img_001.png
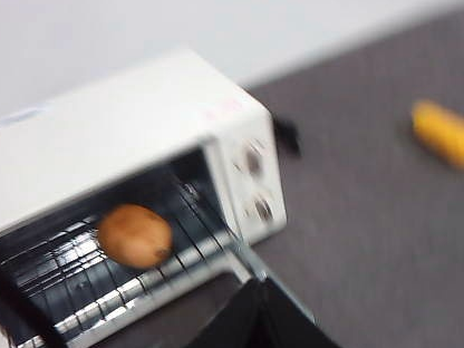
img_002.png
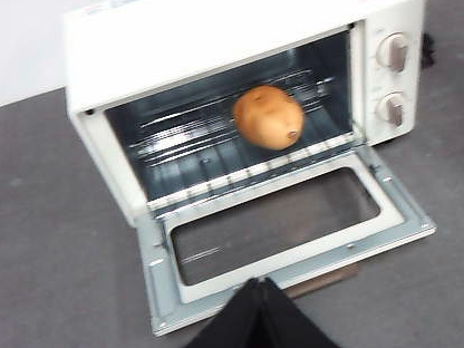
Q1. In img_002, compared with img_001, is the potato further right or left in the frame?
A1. Right.

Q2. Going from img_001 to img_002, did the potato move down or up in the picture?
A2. Up.

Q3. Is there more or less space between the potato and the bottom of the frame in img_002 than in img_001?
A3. More.

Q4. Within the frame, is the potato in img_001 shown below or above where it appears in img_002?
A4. Below.

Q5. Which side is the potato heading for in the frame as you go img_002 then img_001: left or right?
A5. Left.

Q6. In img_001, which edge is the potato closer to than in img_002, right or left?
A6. Left.

